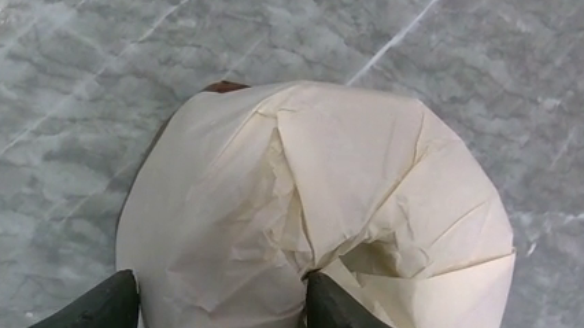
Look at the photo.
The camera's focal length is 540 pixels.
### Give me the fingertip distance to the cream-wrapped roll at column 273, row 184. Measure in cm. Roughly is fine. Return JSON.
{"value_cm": 4}

